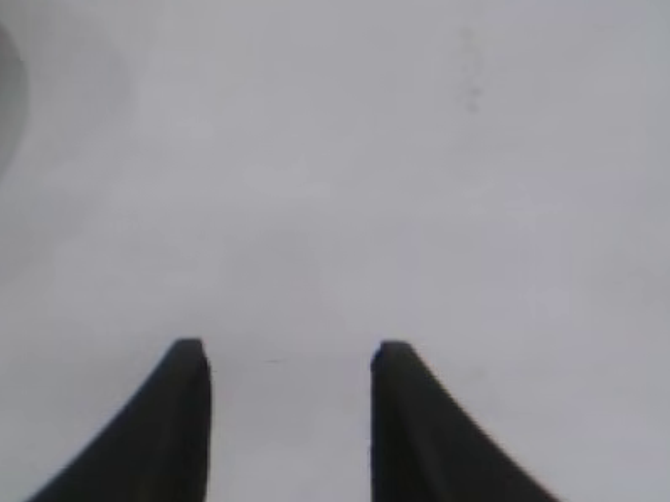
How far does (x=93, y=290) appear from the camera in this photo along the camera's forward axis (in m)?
0.370

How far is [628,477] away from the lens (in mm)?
341

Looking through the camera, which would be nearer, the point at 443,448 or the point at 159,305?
the point at 443,448

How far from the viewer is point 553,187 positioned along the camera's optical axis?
411 millimetres

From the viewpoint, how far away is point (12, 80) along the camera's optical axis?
1.415 feet

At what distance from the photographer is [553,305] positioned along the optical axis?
1.241 feet

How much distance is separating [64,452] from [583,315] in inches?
8.58

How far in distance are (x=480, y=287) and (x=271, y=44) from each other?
6.86 inches

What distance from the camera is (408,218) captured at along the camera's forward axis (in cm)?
39.8

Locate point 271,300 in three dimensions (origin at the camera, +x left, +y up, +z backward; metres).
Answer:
(0.027, -0.021, -0.372)

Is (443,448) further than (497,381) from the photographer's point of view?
No

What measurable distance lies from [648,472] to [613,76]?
0.678 ft

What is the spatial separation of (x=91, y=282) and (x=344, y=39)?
0.188m

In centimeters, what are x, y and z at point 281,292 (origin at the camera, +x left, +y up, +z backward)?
(2.3, -1.8, -37.4)

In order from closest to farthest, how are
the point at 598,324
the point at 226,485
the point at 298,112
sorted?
the point at 226,485 → the point at 598,324 → the point at 298,112

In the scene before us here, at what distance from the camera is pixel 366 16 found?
0.467 m

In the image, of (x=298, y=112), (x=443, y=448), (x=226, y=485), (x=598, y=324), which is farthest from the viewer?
(x=298, y=112)

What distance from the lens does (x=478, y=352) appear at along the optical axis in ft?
1.196

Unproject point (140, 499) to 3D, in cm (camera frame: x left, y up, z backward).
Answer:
(1.8, -2.3, -8.2)

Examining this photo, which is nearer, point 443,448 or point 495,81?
point 443,448

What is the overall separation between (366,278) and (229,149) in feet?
0.313

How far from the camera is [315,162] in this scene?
41.2 cm

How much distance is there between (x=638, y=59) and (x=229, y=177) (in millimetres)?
226
